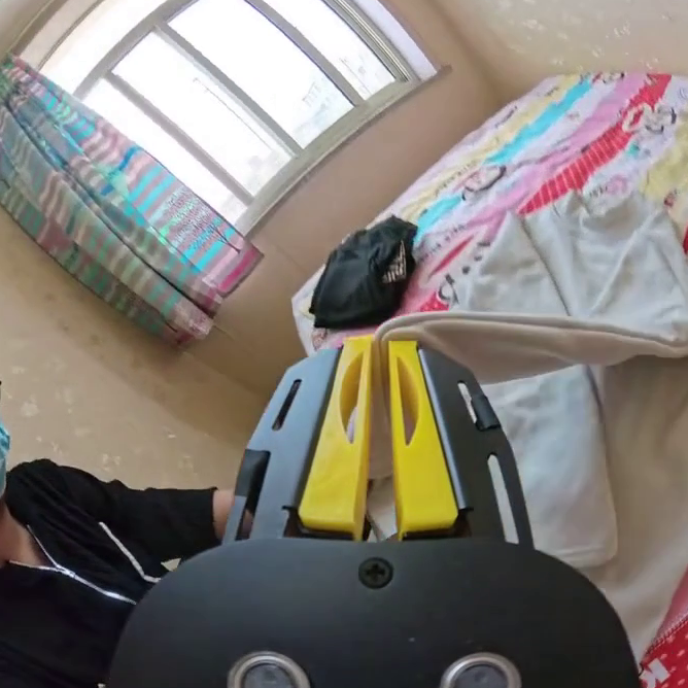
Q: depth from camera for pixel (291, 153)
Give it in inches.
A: 56.6 inches
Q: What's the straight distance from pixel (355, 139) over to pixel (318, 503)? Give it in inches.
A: 65.4 inches
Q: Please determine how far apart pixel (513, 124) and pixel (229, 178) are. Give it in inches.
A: 56.8 inches
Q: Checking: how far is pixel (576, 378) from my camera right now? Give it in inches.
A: 11.1 inches
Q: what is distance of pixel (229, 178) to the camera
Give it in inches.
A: 55.8 inches
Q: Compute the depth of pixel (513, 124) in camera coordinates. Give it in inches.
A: 31.9 inches
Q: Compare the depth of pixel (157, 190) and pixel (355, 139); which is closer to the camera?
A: pixel (157, 190)
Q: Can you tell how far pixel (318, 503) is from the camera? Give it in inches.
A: 2.4 inches
